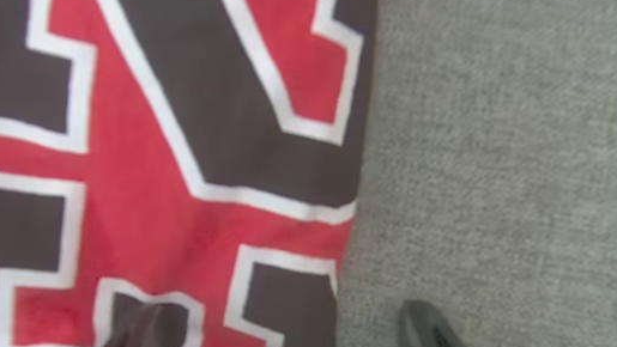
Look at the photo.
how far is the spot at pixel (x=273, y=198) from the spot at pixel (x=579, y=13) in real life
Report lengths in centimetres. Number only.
6.1

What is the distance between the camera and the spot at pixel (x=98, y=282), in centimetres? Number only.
9.2

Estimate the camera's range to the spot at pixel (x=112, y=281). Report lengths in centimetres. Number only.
9.2

